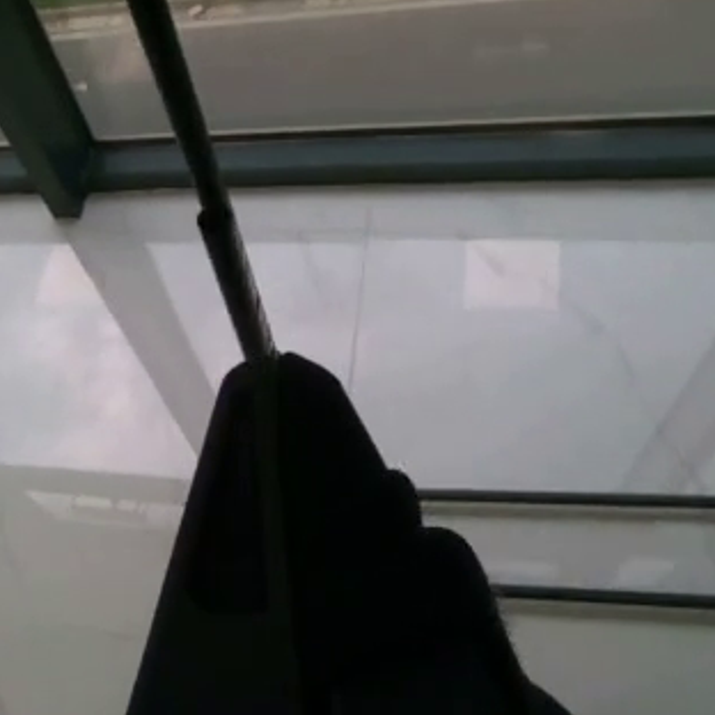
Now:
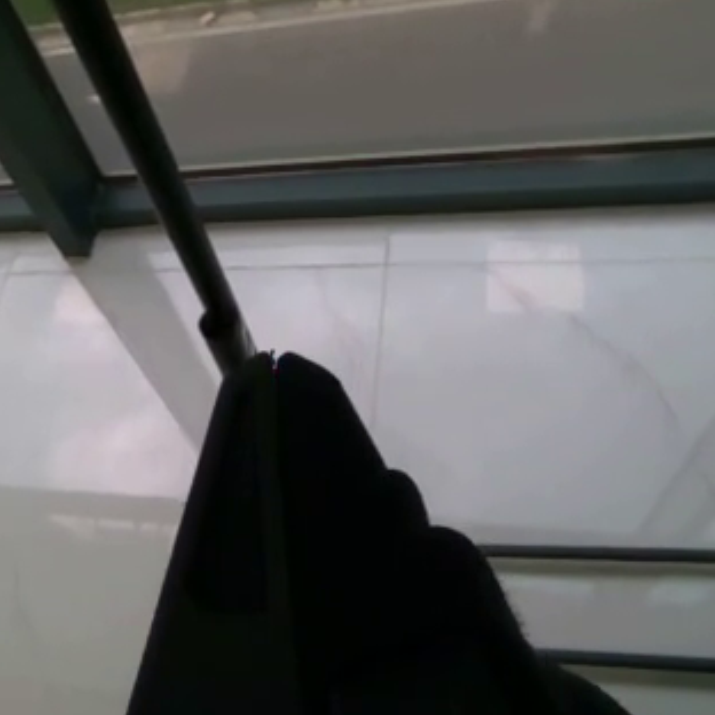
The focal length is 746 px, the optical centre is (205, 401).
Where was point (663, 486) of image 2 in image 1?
[622, 439]
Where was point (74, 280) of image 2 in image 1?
[64, 243]
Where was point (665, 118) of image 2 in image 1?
[633, 97]
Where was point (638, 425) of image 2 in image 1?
[600, 382]
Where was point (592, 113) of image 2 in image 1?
[564, 91]
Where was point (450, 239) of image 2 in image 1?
[428, 208]
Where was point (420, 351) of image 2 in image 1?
[397, 311]
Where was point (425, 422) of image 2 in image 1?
[400, 377]
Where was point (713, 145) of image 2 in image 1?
[677, 125]
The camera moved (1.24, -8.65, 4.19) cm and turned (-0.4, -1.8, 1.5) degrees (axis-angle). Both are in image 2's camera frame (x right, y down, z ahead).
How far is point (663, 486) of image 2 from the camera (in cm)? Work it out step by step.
Match in image 1: (622, 439)
Lens distortion: too large to triangulate
Estimated depth: about 102.0 cm
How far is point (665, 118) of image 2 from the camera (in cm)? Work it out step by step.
Match in image 1: (633, 97)
Lens distortion: too large to triangulate
Estimated depth: about 114.3 cm
